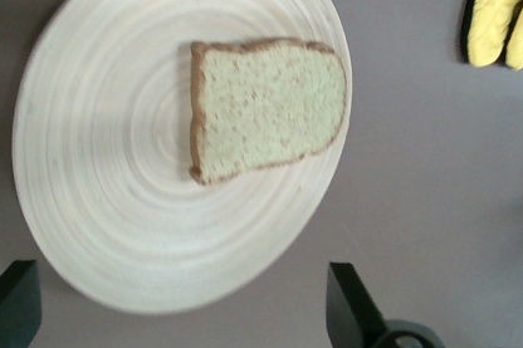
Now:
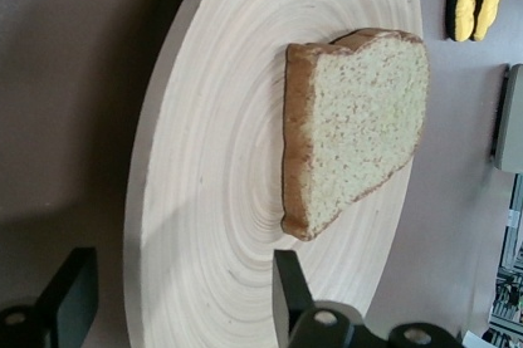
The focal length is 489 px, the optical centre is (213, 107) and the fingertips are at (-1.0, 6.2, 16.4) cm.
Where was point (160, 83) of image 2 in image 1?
[37, 48]
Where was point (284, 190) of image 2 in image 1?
[191, 146]
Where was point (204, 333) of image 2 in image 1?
[95, 219]
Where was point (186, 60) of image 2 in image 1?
[60, 39]
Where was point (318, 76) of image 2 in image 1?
[207, 64]
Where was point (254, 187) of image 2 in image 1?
[159, 136]
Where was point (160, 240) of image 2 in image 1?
[46, 140]
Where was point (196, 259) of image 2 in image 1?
[92, 168]
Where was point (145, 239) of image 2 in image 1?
[22, 131]
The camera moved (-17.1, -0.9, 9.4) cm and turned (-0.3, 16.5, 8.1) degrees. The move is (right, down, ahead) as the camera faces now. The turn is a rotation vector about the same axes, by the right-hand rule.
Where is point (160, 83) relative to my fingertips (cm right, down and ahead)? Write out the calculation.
Same point in image 1: (37, 48)
Lens distortion: small
Without the rotation = (37, 48) rotated by (0.3, -16.5, -8.1) degrees = (-154, 76)
Disparity in x = -154 - 160 = -314 px
Pixels from centre = -154 - 213 = -367 px
Depth = (focal length · move right - pixels from centre · move ahead) / disparity = (489 · (-17.1) - (-367) · 9.4) / (-314) = (-8361.9 - (-3449.8)) / (-314) = -4912.1 / (-314) = 15.6 cm
Right of the camera = (x - centre x) · depth / focal length = (160 - 213) · 15.6 / 489 = -1.7 cm
Down from the camera = (y - centre y) · depth / focal length = (83 - 107) · 15.6 / 489 = -0.8 cm
Offset = (right, down, depth) - fingertips = (-1.7, -0.8, 15.6) - (-1.0, 6.2, 16.4) = (-0.7, -7.0, -0.8) cm
Would the fingertips close on that exact spot? no
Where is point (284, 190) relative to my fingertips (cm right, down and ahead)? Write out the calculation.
Same point in image 1: (191, 146)
Lens distortion: small
Without the rotation = (191, 146) rotated by (0.3, -16.5, -8.1) degrees = (50, 159)
Disparity in x = 50 - 284 = -234 px
Pixels from centre = 50 - 213 = -163 px
Depth = (focal length · move right - pixels from centre · move ahead) / disparity = (489 · (-17.1) - (-163) · 9.4) / (-234) = (-8361.9 - (-1532.2)) / (-234) = -6829.7 / (-234) = 29.2 cm
Right of the camera = (x - centre x) · depth / focal length = (284 - 213) · 29.2 / 489 = 4.2 cm
Down from the camera = (y - centre y) · depth / focal length = (190 - 107) · 29.2 / 489 = 5.0 cm
Offset = (right, down, depth) - fingertips = (4.2, 5.0, 29.2) - (-1.0, 6.2, 16.4) = (5.2, -1.2, 12.8) cm
Would the fingertips close on that exact spot? no
